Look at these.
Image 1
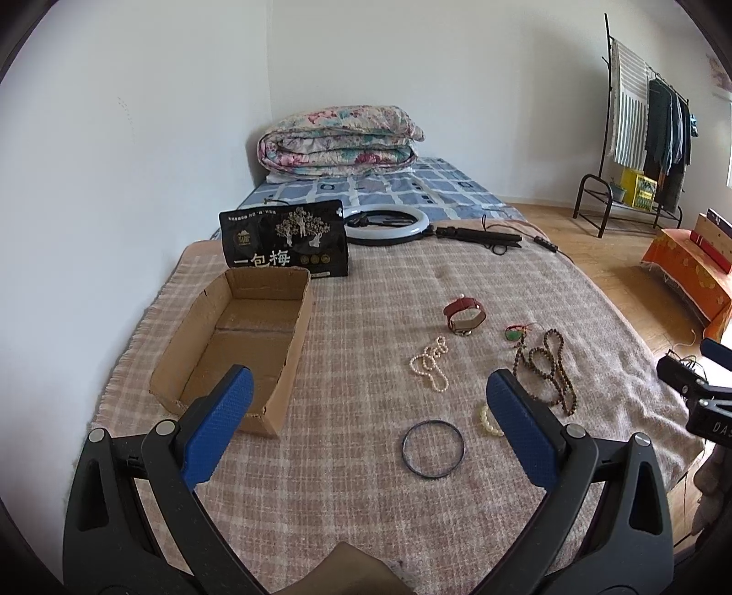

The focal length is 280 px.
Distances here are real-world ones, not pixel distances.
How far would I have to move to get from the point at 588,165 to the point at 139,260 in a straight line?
271.8 centimetres

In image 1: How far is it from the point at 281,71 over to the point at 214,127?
86.0 centimetres

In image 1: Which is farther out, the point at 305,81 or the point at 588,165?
the point at 588,165

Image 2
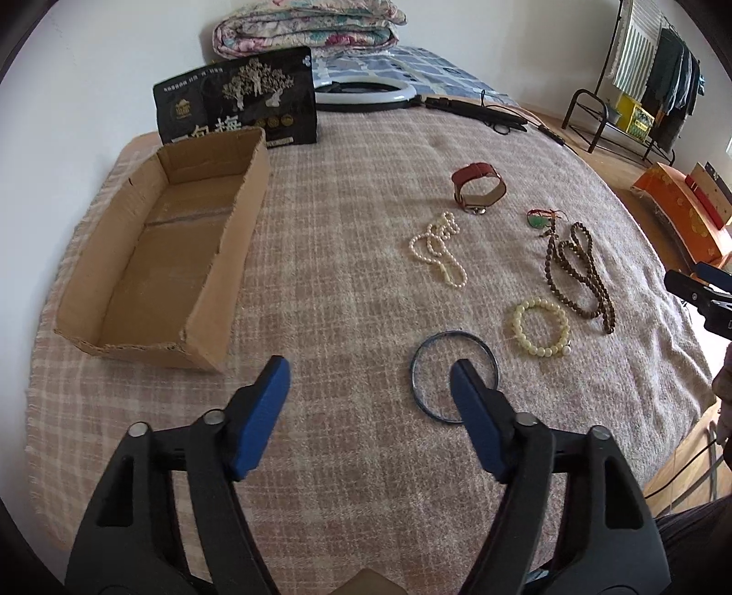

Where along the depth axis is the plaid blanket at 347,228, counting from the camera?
26.5 centimetres

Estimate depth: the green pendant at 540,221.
28.4 centimetres

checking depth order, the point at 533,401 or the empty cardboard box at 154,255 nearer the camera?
the point at 533,401

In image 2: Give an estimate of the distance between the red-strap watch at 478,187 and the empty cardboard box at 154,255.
38.1 centimetres

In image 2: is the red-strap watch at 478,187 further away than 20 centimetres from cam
yes

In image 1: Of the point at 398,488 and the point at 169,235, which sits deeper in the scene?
the point at 169,235

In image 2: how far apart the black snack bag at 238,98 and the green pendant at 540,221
41.9 centimetres

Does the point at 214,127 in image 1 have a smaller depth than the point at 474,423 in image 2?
no

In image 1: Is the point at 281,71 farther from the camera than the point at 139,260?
yes

